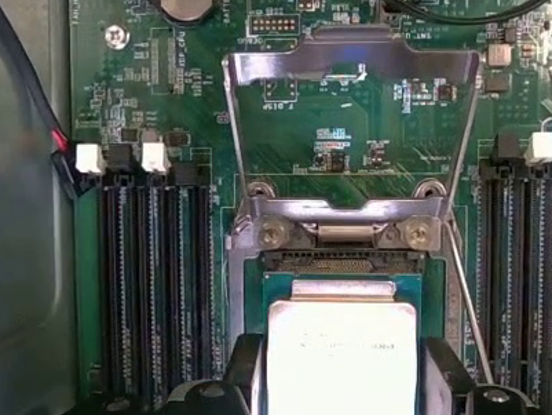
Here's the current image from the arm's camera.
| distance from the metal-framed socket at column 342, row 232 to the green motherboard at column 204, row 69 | 2.7 inches. |
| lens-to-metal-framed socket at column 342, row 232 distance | 6.8 inches. |
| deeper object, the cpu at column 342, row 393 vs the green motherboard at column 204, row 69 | The green motherboard. |
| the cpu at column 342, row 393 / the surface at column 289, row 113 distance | 3.5 inches. |
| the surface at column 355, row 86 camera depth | 6.9 inches. |
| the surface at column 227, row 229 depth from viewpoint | 7.1 inches. |
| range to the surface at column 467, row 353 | 6.9 inches. |
